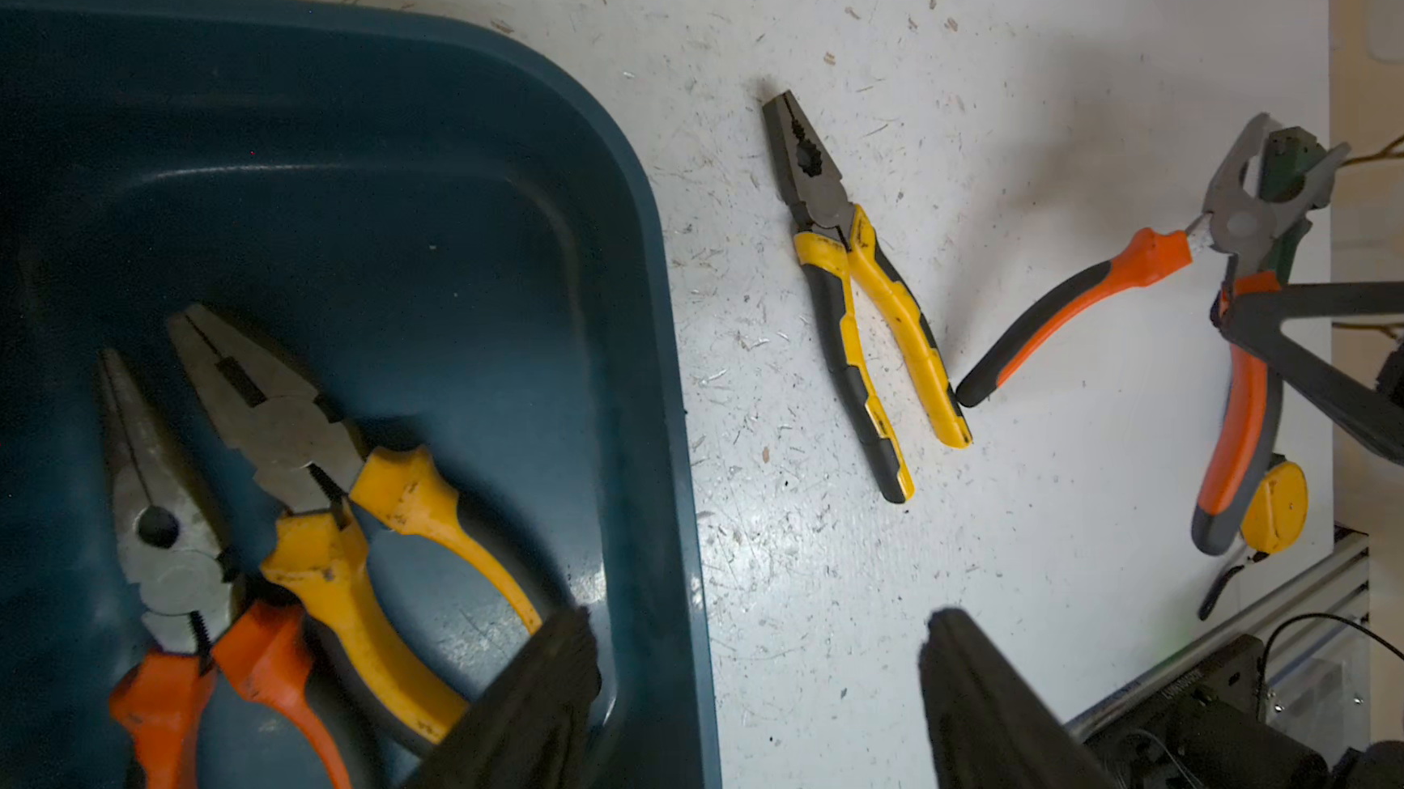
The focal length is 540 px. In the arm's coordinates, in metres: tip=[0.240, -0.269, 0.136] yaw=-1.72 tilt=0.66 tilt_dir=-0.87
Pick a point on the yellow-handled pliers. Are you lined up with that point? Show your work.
Yellow-handled pliers: at (318, 470)
Where the gripper would land, going straight down: (640, 505)
Error right in the picture ~ -0.086 m
Error up in the picture ~ 0.012 m
Picture right, in the arm's axes = (cos(yaw), sin(yaw)) = (cos(-1.72), sin(-1.72)) = (-0.149, -0.989)
Picture up, in the arm's axes = (-sin(yaw), cos(yaw)) = (0.989, -0.149)
Move = error right * picture right + error up * picture up = -0.086 * (-0.149, -0.989) + 0.012 * (0.989, -0.149) = (0.025, 0.083) m
Goal = tip + move = (0.240, -0.269) + (0.025, 0.083) = (0.265, -0.186) m
Distance to move = sqrt(0.025**2 + 0.083**2) = 0.087 m
Lined up (within 0.02 m)? 0.087 >= 0.02, so no
